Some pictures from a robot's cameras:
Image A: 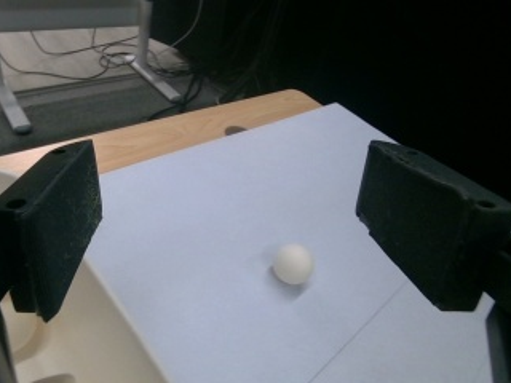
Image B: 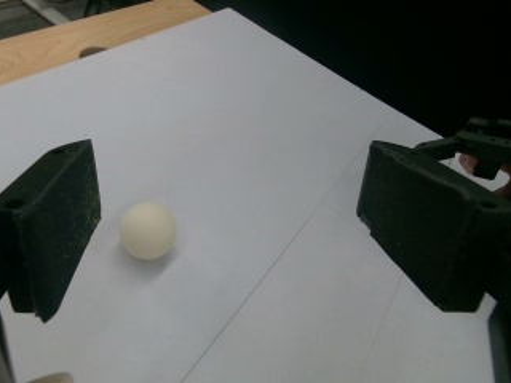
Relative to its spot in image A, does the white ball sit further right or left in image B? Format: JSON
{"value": "left"}

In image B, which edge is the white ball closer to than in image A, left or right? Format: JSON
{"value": "left"}

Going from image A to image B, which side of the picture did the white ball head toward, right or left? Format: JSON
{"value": "left"}

